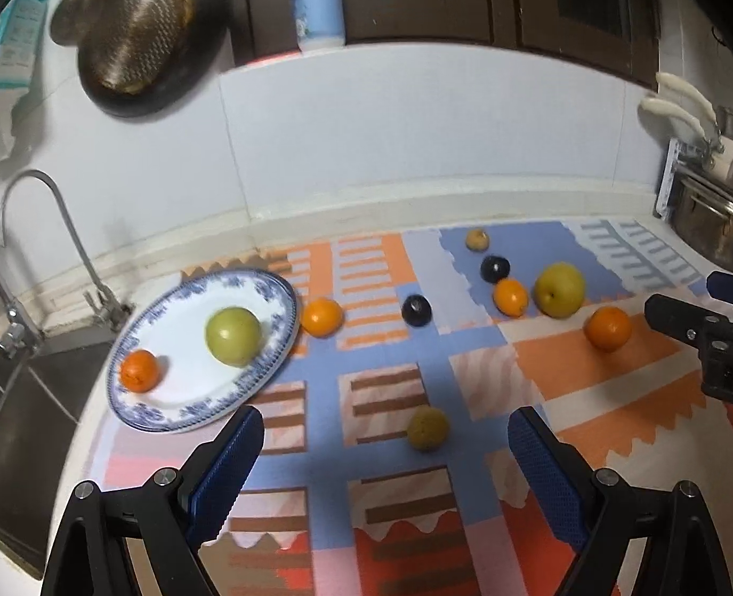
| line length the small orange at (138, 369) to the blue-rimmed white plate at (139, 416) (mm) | 41 |
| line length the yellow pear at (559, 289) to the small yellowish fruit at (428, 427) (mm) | 165 |
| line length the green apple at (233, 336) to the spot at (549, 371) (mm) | 245 |
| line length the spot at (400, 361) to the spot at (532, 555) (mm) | 170 |
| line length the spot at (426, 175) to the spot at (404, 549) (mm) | 407 |
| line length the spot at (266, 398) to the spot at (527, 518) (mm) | 198 |
